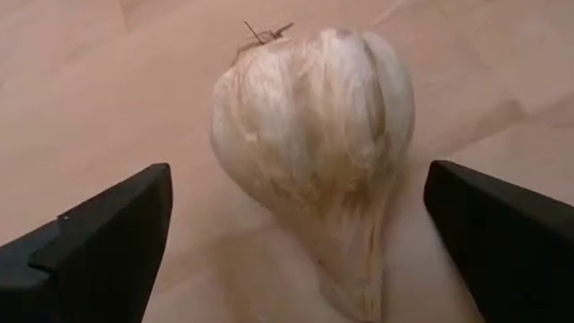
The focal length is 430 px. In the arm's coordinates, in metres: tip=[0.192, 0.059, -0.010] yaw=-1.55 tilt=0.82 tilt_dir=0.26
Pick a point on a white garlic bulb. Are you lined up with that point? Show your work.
White garlic bulb: at (312, 125)
Spot straight below the gripper: (298, 184)
Error right in the picture ≈ 0.008 m
Error up in the picture ≈ 0.003 m
Picture right, in the arm's axes = (cos(yaw), sin(yaw)) = (cos(-1.55), sin(-1.55)) = (0.021, -1.000)
Picture up, in the arm's axes = (-sin(yaw), cos(yaw)) = (1.000, 0.021)
Move = error right × picture right + error up × picture up = 0.008 × (0.021, -1.000) + 0.003 × (1.000, 0.021) = (0.003, -0.008) m
Target = tip + move = (0.192, 0.059) + (0.003, -0.008) = (0.195, 0.051) m
Length of the move = √(0.003² + (-0.008)²) = 0.009 m
Lined up (within 0.02 m)? 0.009 < 0.02, so yes
